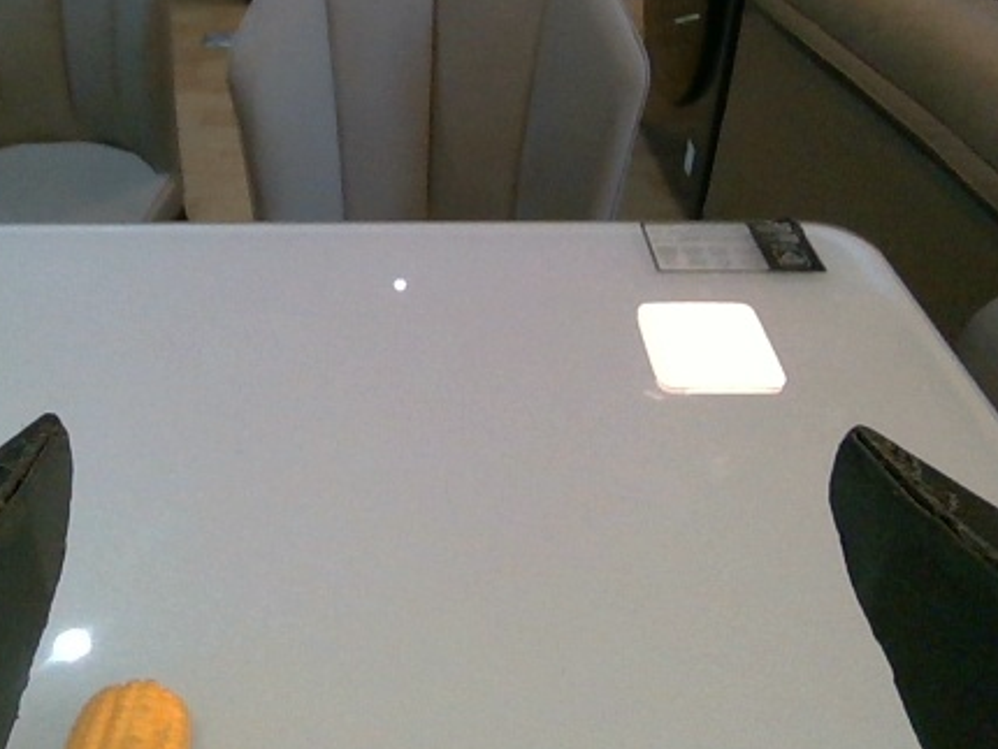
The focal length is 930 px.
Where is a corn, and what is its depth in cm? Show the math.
Location: (128, 740)
Edge pixels: (70, 737), (189, 737)
Span in the image = 189 - 70 = 119 px
Real span: about 4.9 cm
Depth = focal length * real span / span in the image = 930 * 4.9 / 119 = 38.3 cm
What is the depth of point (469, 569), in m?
0.515
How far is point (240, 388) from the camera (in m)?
0.650
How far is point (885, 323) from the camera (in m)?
0.700
